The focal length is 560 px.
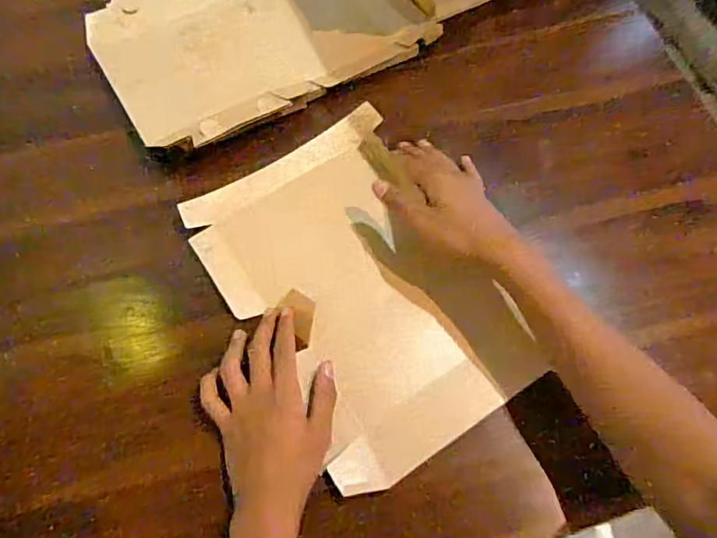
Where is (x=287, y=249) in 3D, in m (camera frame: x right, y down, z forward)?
(-0.070, -0.019, 0.556)

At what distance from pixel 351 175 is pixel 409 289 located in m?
0.137

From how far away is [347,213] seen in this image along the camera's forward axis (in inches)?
22.31

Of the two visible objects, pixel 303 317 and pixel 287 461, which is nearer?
pixel 287 461

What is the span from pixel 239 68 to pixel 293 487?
44.5 centimetres

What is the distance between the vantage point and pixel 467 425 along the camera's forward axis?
478 mm

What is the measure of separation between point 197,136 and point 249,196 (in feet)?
0.258

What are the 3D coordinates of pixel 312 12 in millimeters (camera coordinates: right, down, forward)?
(-54, -302, 657)

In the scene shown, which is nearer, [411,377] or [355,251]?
[411,377]

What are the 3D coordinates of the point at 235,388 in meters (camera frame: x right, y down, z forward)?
(-0.103, 0.100, 0.467)

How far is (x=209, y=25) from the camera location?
2.118ft

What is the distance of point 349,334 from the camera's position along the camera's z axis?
0.515 meters

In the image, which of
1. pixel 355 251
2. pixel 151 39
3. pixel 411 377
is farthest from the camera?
pixel 151 39

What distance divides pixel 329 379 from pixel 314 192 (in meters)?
0.197

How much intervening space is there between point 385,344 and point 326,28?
0.380 m

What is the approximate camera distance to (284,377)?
18.66 inches

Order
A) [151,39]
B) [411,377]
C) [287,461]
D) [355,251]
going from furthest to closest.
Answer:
1. [151,39]
2. [355,251]
3. [411,377]
4. [287,461]

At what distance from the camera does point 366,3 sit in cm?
65.4

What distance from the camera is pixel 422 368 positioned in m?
0.501

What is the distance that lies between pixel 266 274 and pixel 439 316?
17.1 centimetres

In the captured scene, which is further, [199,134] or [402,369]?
[199,134]

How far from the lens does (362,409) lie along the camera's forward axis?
19.12 inches

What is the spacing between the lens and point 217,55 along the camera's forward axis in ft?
2.065
